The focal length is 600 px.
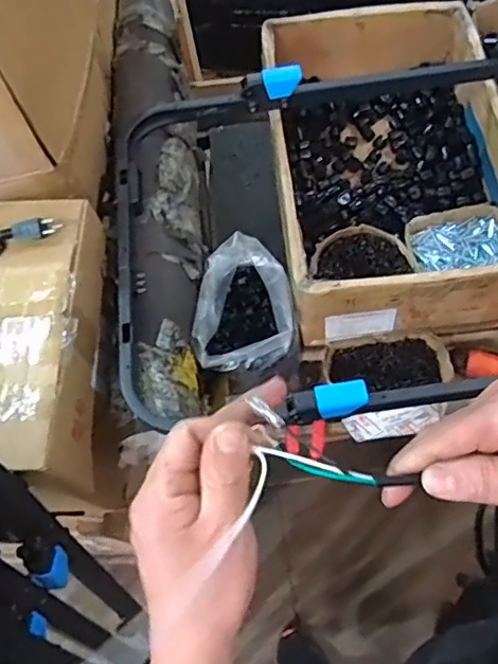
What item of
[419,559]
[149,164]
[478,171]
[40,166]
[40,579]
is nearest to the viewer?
[40,579]

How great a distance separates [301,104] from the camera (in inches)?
42.11

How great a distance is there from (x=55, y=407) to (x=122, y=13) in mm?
710

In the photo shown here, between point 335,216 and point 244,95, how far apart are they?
25.2 centimetres

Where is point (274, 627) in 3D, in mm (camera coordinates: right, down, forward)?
(59, 653, 1347)

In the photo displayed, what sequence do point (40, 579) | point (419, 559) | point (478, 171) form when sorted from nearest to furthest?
point (40, 579), point (478, 171), point (419, 559)

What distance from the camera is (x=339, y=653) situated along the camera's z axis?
4.364ft

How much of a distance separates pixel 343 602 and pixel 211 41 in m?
1.715

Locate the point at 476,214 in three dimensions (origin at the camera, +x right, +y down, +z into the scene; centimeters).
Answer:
(35.8, -18.5, 92.0)

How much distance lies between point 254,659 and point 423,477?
114.0 centimetres

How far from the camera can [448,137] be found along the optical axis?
1007 mm

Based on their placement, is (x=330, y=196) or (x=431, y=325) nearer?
(x=431, y=325)

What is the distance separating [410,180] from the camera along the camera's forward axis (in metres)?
1.004

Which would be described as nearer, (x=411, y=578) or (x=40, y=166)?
(x=40, y=166)

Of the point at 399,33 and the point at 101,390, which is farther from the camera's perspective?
the point at 399,33

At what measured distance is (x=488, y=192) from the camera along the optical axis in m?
0.954

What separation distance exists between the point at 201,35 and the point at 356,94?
41.77 inches

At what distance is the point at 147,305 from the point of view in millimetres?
761

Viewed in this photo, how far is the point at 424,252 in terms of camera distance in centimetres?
89.5

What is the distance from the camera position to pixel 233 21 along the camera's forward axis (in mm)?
1894

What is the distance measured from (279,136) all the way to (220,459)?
0.655 metres

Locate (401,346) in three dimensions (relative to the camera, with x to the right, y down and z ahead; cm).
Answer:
(22.9, 2.2, 89.1)

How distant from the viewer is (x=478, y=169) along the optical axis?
967 millimetres
